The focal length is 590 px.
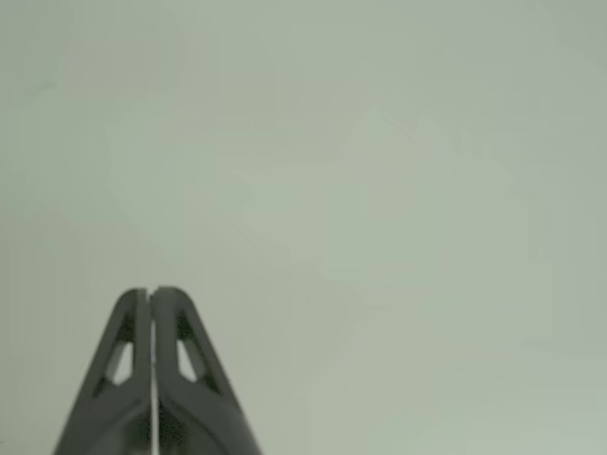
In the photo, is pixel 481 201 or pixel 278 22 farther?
pixel 481 201

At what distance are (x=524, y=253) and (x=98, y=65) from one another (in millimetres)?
549

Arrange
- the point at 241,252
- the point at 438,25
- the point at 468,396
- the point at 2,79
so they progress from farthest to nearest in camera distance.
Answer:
the point at 468,396
the point at 241,252
the point at 438,25
the point at 2,79

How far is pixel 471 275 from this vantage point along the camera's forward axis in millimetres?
796

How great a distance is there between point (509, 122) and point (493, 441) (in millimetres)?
502

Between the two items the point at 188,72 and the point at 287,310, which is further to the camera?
the point at 287,310

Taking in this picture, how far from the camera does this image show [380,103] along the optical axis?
665 mm

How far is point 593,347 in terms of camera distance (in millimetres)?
886

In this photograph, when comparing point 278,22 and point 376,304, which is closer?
point 278,22

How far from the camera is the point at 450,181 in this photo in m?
0.727

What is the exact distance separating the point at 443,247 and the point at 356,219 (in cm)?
11.7

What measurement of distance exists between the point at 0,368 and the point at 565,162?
742mm

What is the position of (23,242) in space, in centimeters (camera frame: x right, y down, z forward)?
(-33.3, 1.6, 65.2)

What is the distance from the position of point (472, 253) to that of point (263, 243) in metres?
0.251

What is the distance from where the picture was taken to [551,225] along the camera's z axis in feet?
2.560

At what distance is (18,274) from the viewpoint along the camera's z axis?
26.44 inches

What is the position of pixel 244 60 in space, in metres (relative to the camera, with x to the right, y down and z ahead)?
(-0.060, -0.171, 0.610)

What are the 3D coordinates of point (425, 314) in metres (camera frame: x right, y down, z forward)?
(0.152, 0.113, 0.816)

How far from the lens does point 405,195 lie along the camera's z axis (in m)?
0.725

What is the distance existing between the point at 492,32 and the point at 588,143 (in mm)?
177

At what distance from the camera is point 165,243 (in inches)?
27.26

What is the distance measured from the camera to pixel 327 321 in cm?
79.6

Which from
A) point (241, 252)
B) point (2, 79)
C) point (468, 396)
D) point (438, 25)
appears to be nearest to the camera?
point (2, 79)
